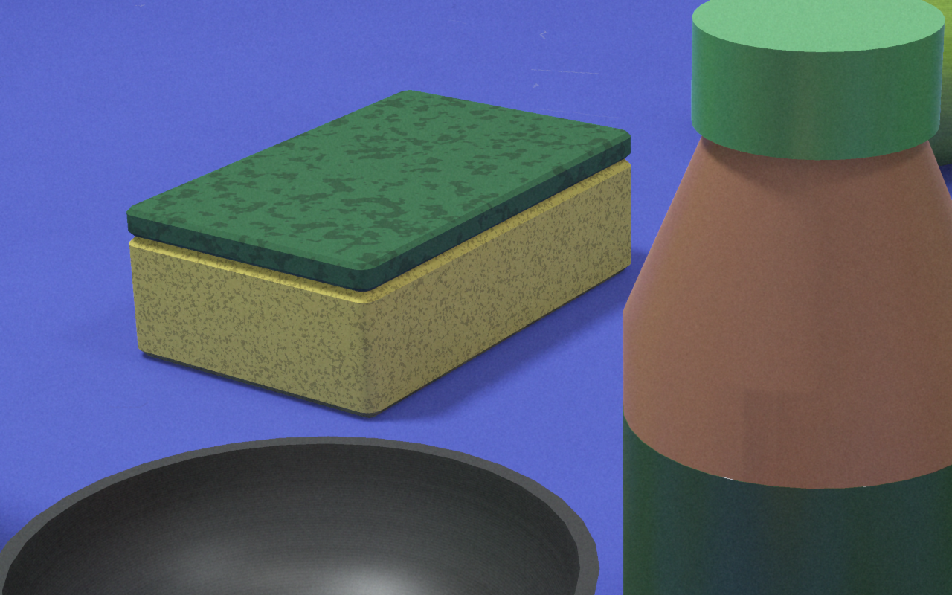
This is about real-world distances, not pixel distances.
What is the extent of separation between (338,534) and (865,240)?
155mm

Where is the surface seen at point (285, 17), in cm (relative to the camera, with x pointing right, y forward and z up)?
(-6.1, 77.3, 9.1)

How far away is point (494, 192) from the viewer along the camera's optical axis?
50.9cm

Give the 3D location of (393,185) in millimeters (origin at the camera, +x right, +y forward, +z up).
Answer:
(-18, 514, 24)

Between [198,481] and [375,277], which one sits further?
[375,277]

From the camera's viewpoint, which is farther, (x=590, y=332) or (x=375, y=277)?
(x=590, y=332)

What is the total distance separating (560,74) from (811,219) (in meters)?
0.43

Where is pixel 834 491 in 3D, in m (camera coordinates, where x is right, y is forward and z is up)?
(0.043, 0.284, -0.023)

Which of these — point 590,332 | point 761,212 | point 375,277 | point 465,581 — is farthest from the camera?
point 590,332

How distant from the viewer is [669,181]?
0.61 meters

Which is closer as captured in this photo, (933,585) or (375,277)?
(933,585)

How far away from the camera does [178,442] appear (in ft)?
1.56

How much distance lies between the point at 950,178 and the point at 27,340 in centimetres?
23.9

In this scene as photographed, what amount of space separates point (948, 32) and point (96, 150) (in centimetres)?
23.1

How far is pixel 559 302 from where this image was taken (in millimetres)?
533

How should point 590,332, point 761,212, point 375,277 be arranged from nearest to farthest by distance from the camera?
point 761,212
point 375,277
point 590,332

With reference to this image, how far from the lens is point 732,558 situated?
291mm

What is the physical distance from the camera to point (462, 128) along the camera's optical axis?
0.55m

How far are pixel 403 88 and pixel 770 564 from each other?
42.3cm

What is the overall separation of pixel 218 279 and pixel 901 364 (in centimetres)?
23.8

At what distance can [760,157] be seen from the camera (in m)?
0.28

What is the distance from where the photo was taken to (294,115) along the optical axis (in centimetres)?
67.5

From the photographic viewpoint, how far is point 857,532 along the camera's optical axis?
0.29m
